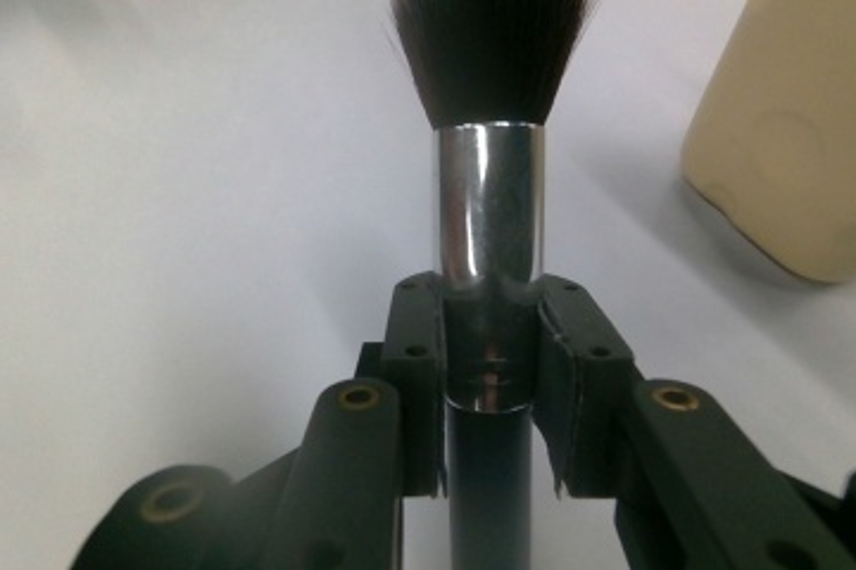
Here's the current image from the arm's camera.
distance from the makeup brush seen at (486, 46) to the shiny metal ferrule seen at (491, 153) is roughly 1.4 cm
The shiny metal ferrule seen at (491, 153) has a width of 1.5 cm.
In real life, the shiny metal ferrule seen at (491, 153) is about 4.4 cm long.
